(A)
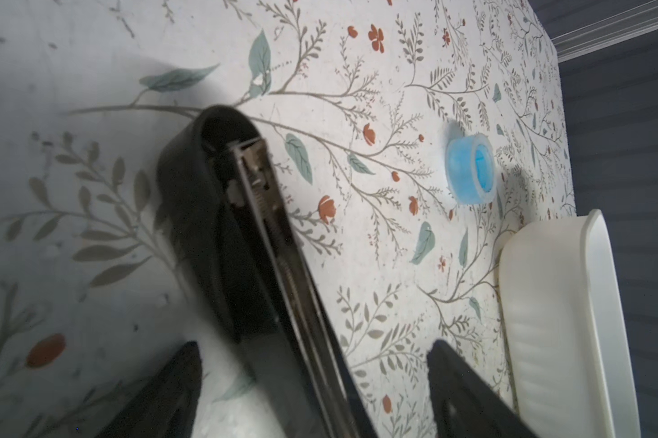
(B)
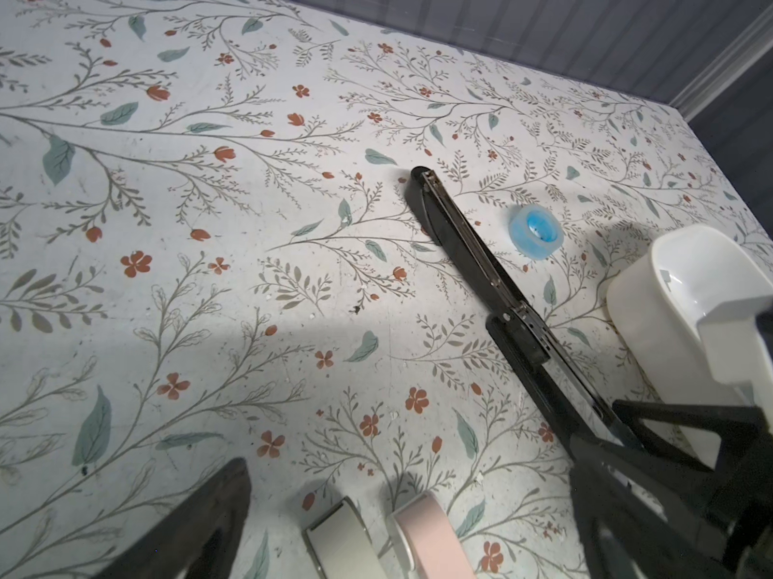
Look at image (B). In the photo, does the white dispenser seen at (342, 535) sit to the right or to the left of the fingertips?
Left.

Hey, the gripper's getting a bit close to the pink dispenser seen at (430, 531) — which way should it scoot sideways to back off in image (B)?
Left.

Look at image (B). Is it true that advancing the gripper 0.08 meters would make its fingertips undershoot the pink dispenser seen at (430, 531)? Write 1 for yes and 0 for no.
0

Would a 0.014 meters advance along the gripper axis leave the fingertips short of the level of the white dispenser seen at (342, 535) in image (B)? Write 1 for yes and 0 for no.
1

